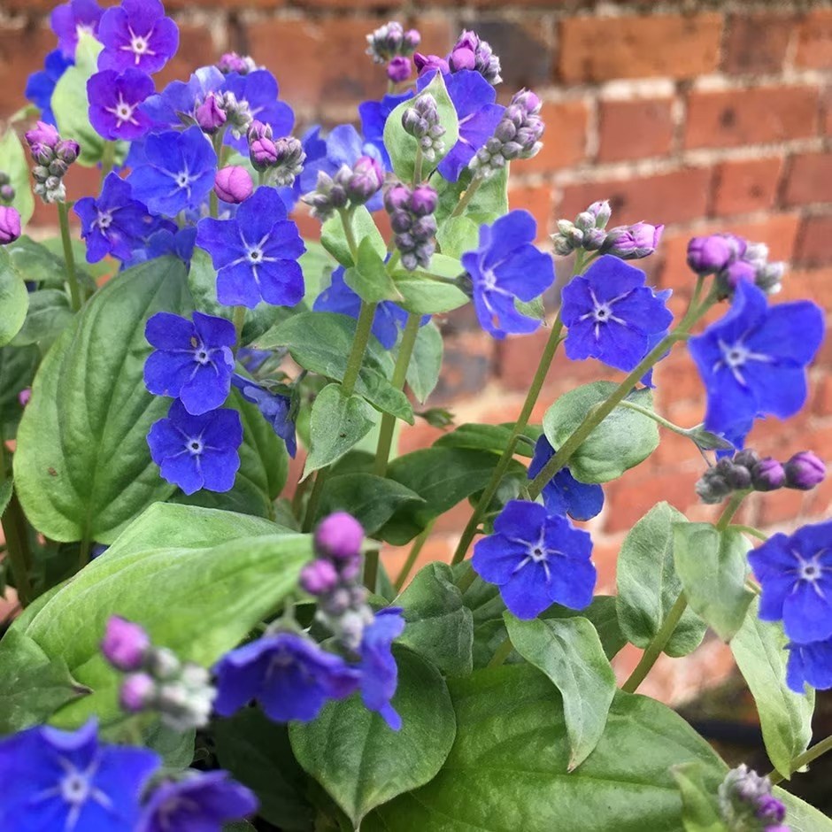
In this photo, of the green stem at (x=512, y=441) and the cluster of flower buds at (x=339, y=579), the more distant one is the green stem.
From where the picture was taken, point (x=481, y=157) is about 0.221m away.
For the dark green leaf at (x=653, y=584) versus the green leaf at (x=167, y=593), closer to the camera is the green leaf.
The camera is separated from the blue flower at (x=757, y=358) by 0.181m.
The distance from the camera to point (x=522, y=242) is 0.198m.
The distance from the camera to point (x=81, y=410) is 0.230m.
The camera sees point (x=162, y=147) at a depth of 0.224m.
